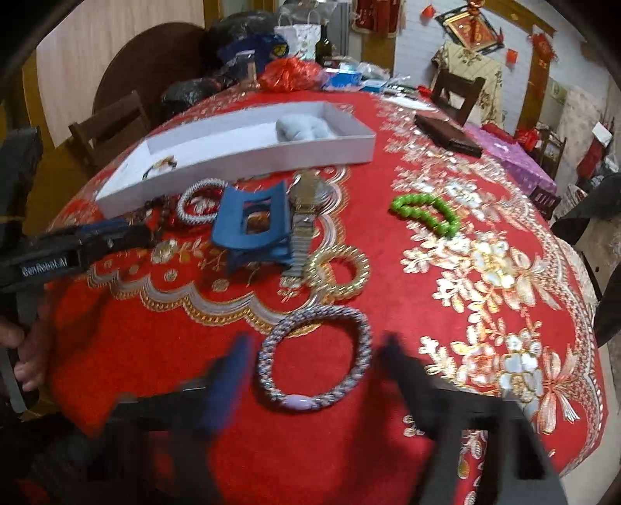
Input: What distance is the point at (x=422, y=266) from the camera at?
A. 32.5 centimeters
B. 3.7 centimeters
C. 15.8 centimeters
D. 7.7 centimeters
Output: C.
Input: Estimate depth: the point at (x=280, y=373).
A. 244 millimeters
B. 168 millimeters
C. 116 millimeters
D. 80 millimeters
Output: C.
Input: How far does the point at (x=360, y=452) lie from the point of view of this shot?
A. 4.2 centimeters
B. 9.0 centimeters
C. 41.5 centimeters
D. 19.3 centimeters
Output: B.
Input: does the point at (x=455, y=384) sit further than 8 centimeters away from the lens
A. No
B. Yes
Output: B.
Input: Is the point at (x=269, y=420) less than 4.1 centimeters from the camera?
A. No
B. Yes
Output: A.
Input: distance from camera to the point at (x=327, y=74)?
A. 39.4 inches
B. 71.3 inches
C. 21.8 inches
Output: C.
